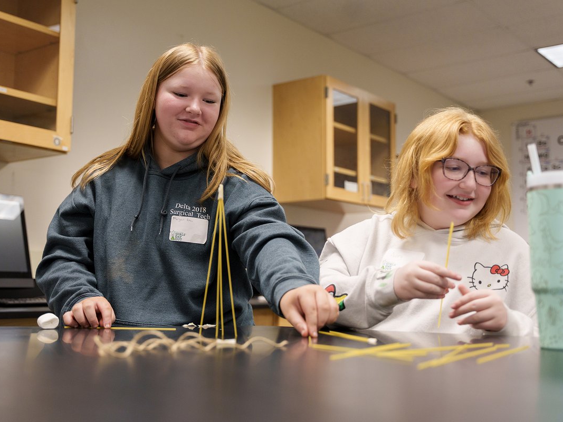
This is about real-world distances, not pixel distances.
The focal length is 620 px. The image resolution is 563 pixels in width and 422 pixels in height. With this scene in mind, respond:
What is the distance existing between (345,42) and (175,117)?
3171 mm

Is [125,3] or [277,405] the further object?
[125,3]

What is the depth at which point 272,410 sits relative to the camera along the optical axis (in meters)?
0.38

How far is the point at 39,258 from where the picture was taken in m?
2.57

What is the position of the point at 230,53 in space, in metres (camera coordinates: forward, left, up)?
(3.49, 0.28, 0.89)

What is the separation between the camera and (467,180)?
4.41ft

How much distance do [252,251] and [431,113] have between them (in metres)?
0.76

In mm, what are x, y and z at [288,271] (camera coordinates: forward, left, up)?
(950, -11, -93)

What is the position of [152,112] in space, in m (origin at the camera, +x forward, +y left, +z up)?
(1.37, 0.28, 0.22)

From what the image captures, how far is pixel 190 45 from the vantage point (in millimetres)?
1368

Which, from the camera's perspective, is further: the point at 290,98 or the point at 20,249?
the point at 290,98

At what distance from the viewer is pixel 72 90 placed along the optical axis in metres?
2.39

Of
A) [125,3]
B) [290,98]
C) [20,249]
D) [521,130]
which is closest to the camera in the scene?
[20,249]

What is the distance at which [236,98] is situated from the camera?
3.52 metres

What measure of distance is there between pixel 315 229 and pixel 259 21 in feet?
4.28

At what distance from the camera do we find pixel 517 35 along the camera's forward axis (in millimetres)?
4061

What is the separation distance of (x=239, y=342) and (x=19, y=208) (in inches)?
76.3

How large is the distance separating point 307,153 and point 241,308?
239cm

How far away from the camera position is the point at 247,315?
1.31m

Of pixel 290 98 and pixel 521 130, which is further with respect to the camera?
pixel 521 130

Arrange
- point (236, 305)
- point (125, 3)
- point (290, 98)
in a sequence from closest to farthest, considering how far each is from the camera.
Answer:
point (236, 305) < point (125, 3) < point (290, 98)

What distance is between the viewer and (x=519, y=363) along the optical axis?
565mm

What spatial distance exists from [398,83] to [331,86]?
1450mm
